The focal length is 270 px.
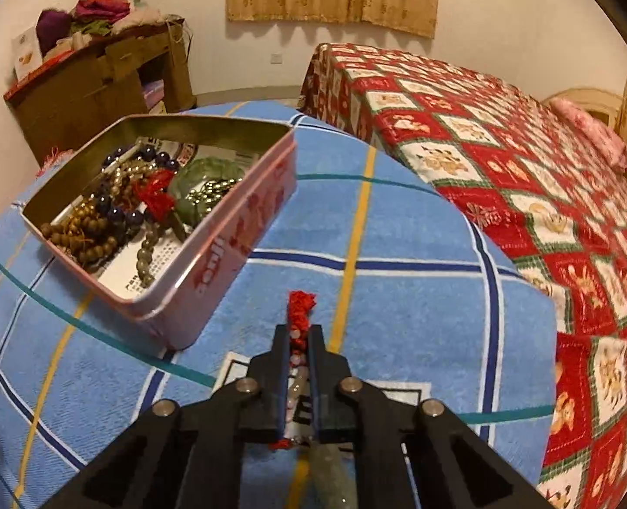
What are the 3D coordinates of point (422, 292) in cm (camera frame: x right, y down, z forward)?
(5.6, 1.9, 12.8)

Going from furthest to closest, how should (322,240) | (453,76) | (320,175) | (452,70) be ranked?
(452,70), (453,76), (320,175), (322,240)

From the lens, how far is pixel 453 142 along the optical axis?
28.8 cm

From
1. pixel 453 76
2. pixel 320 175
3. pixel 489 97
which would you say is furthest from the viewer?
pixel 453 76

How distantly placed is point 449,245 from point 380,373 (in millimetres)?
86

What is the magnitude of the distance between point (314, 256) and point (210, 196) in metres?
0.078

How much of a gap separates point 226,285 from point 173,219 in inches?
2.17

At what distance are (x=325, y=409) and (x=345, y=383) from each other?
11 millimetres

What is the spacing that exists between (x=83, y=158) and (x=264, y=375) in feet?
0.851

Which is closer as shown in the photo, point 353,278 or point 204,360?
point 204,360

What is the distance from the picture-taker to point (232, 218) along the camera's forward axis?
122 mm

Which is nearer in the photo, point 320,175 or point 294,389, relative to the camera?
point 294,389

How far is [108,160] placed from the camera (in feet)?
0.489

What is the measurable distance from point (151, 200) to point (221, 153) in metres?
0.080

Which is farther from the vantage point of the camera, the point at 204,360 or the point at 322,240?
the point at 322,240

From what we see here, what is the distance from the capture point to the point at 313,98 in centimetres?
115.2

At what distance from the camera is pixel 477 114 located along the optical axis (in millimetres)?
372

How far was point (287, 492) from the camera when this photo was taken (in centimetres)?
7.8

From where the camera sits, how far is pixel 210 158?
186mm

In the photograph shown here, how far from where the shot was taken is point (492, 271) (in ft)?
0.406

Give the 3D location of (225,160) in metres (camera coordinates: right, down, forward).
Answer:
(-0.066, -0.072, 0.187)

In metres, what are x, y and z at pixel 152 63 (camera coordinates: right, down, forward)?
(-0.949, -1.193, 1.088)

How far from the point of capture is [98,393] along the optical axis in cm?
9.4
